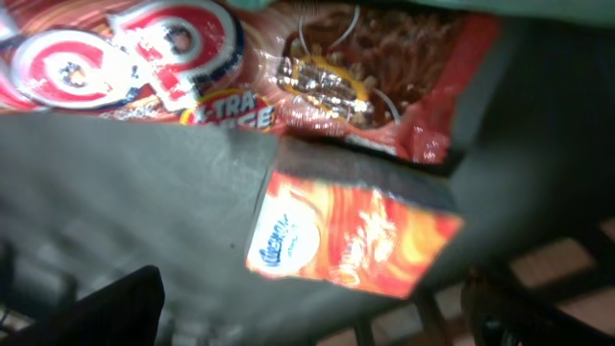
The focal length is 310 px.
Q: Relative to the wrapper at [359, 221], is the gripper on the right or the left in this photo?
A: left
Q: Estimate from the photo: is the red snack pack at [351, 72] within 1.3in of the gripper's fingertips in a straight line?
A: no
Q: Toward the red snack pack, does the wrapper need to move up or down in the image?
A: up
